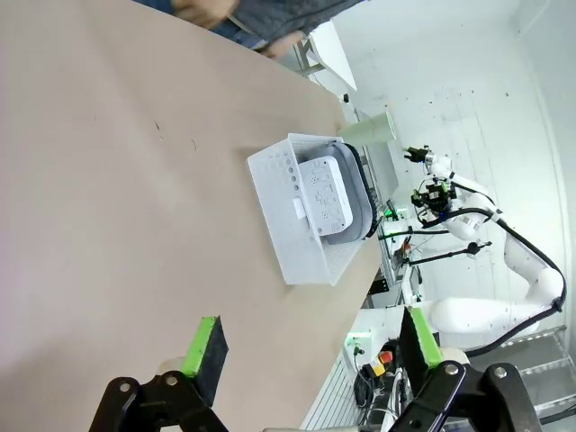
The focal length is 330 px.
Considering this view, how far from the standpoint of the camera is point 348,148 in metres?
0.593

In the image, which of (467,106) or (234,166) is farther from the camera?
(467,106)

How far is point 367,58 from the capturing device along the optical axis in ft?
9.701

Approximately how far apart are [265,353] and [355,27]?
11.095ft

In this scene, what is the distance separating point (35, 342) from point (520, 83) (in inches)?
136.80

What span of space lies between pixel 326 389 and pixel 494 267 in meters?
2.816

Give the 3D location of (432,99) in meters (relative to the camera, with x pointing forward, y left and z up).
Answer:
(2.785, -1.392, 1.169)

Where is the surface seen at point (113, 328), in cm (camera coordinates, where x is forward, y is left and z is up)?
(21.7, 13.4, -8.2)

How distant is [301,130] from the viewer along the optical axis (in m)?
0.661

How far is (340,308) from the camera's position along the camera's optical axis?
644mm

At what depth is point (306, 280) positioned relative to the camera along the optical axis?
452 mm

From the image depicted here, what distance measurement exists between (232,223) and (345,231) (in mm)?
290

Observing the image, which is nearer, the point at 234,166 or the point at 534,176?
the point at 234,166

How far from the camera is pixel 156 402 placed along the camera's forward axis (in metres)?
0.084

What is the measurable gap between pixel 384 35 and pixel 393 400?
10.219 feet

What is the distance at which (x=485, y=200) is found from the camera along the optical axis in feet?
3.220

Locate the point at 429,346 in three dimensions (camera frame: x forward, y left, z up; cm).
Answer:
(10.4, -5.1, -4.5)

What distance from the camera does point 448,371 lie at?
0.278ft

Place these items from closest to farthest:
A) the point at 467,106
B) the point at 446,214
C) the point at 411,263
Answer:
1. the point at 446,214
2. the point at 411,263
3. the point at 467,106

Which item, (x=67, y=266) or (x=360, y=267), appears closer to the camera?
(x=67, y=266)

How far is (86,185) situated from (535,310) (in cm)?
103.8

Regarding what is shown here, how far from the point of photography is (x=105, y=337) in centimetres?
20.8

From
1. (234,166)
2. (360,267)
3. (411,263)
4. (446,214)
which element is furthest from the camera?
(411,263)
